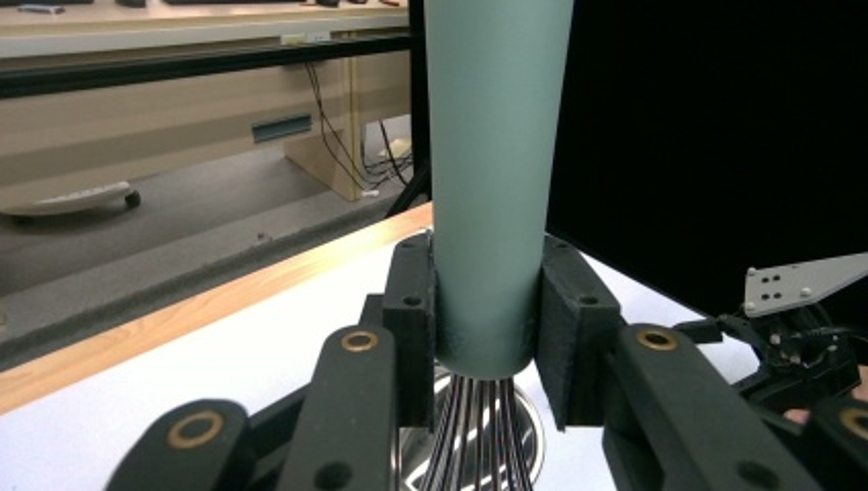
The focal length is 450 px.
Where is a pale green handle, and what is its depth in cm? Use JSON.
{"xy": [498, 39], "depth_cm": 7.0}
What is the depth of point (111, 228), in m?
1.600
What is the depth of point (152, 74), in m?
0.927
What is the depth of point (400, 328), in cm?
7.6
